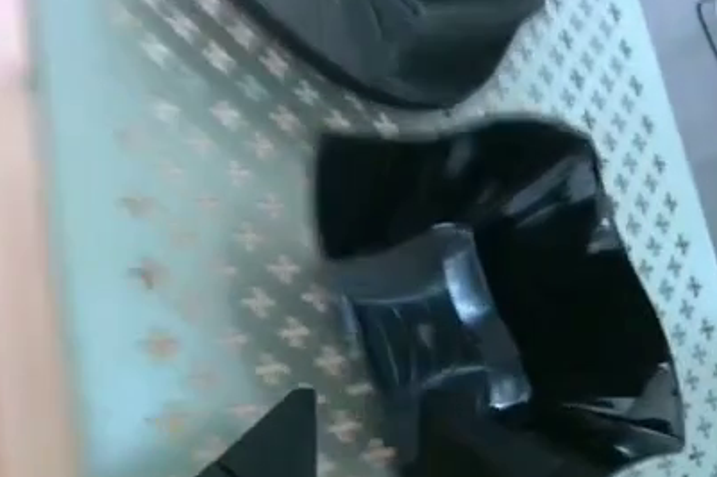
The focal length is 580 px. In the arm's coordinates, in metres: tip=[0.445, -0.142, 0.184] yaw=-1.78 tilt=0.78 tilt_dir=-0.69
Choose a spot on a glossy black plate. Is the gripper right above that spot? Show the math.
Glossy black plate: at (528, 258)
Spot straight below the gripper: (320, 429)
Gap right in the image ≈ 0.031 m
Gap up in the image ≈ 0.033 m
Image right, in the arm's axes = (cos(yaw), sin(yaw)) = (cos(-1.78), sin(-1.78)) = (-0.208, -0.978)
Image up, in the arm's axes = (-sin(yaw), cos(yaw)) = (0.978, -0.208)
Move = gap right · image right + gap up · image up = 0.031 · (-0.208, -0.978) + 0.033 · (0.978, -0.208) = (0.026, -0.037) m
New position = tip + move = (0.445, -0.142) + (0.026, -0.037) = (0.471, -0.179) m
Distance to move = √(0.026² + (-0.037)²) = 0.045 m
Lined up (within 0.02 m)? 0.045 ≥ 0.02, so no
